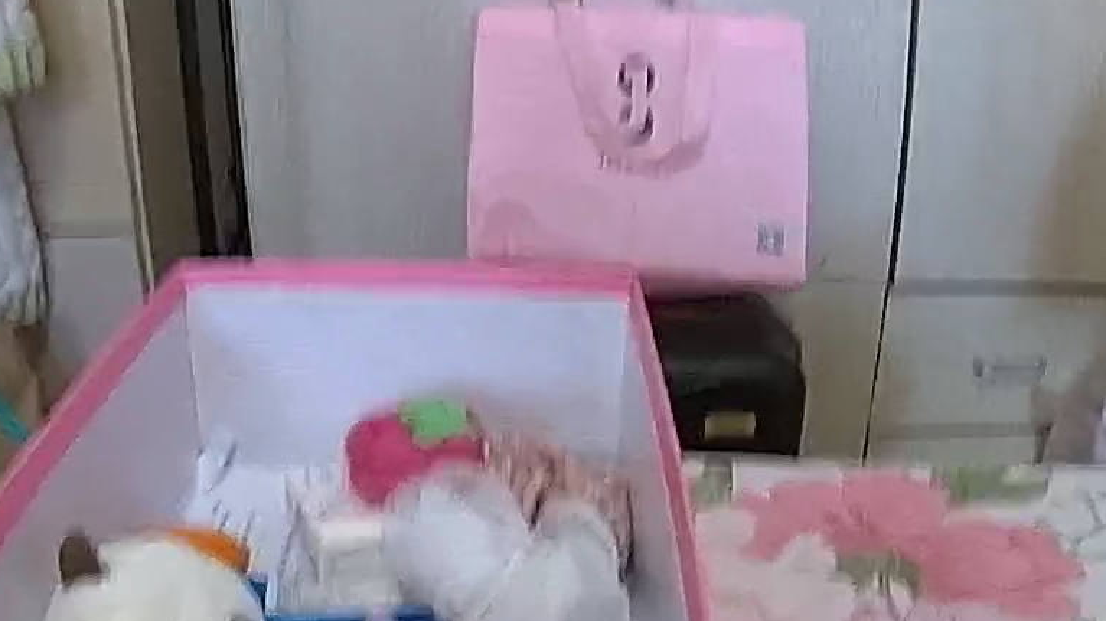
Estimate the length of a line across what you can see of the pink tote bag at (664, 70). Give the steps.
Real size ~ 30.6 cm
Edge pixels: (475, 66), (807, 74)
Apparent size = sqrt((807 - 475)**2 + (74 - 66)**2) = 332 px
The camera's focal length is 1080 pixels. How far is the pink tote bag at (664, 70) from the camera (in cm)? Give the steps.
Distance from the camera = focal length * real size / apparent size = 1080 * 30.6 / 332 = 99.5 cm
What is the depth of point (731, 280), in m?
0.94
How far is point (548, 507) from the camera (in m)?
0.38
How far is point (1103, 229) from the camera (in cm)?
108.0
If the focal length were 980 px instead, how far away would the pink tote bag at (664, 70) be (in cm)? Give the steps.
Distance from the camera = focal length * real size / apparent size = 980 * 30.6 / 332 = 90.3 cm
